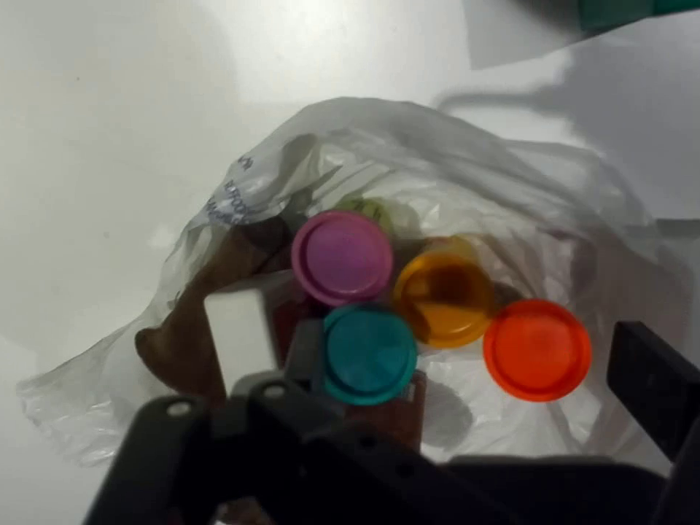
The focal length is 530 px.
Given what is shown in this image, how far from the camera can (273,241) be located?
0.29m

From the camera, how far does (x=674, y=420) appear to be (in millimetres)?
125

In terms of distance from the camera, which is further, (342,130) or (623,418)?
(623,418)

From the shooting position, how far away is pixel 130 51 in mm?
302

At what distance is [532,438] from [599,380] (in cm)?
5.8

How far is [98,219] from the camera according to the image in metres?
0.35

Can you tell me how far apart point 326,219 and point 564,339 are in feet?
0.42

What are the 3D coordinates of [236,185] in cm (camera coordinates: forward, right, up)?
(25.6, -5.4, 3.7)

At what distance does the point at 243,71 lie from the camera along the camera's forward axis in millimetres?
294

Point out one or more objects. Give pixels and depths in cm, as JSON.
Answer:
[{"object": "red-orange lid", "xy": [537, 350], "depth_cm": 25.9}]

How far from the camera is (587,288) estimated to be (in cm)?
29.1

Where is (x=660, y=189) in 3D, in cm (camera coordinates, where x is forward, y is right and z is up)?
(27.5, 16.3, 3.8)

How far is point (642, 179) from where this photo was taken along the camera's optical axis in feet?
0.90

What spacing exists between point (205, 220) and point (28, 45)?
16.0 cm

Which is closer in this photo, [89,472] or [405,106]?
[405,106]

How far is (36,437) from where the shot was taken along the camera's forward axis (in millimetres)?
434

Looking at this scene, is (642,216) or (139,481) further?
(642,216)

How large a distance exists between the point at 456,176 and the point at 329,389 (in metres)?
0.12
